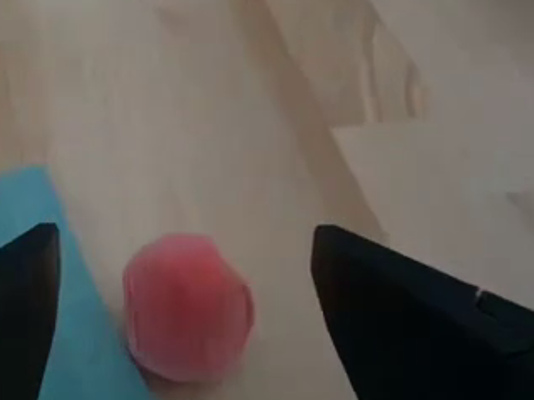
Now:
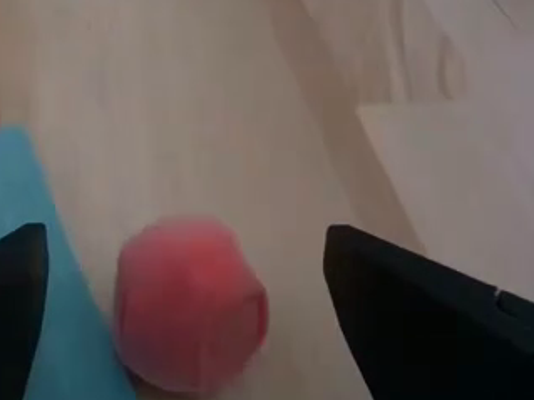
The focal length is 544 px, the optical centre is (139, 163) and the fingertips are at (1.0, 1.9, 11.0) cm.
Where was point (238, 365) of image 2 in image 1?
[233, 356]
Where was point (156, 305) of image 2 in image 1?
[160, 307]
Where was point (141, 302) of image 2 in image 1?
[147, 304]
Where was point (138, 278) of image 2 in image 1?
[143, 285]
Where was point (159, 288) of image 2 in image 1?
[162, 292]
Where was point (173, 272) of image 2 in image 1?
[173, 279]
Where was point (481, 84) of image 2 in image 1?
[444, 104]
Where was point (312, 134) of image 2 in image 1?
[292, 155]
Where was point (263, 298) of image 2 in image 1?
[250, 298]
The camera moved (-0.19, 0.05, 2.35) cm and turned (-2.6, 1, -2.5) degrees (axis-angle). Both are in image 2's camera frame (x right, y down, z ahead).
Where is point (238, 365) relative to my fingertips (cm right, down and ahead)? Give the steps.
Same point in image 1: (233, 356)
Lens distortion: small
With the camera's turn undone = (233, 356) rotated by (2.6, -1, 2.5) degrees = (214, 332)
Parallax in y = 332 − 365 = -33 px
Pixels from centre = 332 − 163 = 169 px
Depth = (focal length × move down − pixels from centre × move ahead) / parallax = (544 × 0.05 − 169 × 2.35) / (-33) = (27.2 − 397.15) / (-33) = -369.95 / (-33) = 11.2 cm
Right of the camera = (x − centre x) × depth / focal length = (238 − 139) × 11.2 / 544 = 2.0 cm
Down from the camera = (y − centre y) × depth / focal length = (365 − 163) × 11.2 / 544 = 4.2 cm
From the fingertips = (right, down, depth) − fingertips = (2.0, 4.2, 11.2) − (1.0, 1.9, 11.0) = (1.0, 2.3, 0.2) cm
Between the fingers? no
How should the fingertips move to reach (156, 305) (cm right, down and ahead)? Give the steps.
Same point in image 1: (160, 307)
Lens distortion: small
With the camera's turn undone = (160, 307) rotated by (2.6, -1, 2.5) degrees = (145, 281)
Parallax in y = 281 − 305 = -24 px
Pixels from centre = 281 − 163 = 118 px
Depth = (focal length × move down − pixels from centre × move ahead) / parallax = (544 × 0.05 − 118 × 2.35) / (-24) = (27.2 − 277.3) / (-24) = -250.1 / (-24) = 10.4 cm
Right of the camera = (x − centre x) × depth / focal length = (156 − 139) × 10.4 / 544 = 0.3 cm
Down from the camera = (y − centre y) × depth / focal length = (305 − 163) × 10.4 / 544 = 2.7 cm
From the fingertips = (right, down, depth) − fingertips = (0.3, 2.7, 10.4) − (1.0, 1.9, 11.0) = (-0.7, 0.8, -0.6) cm
Between the fingers? yes
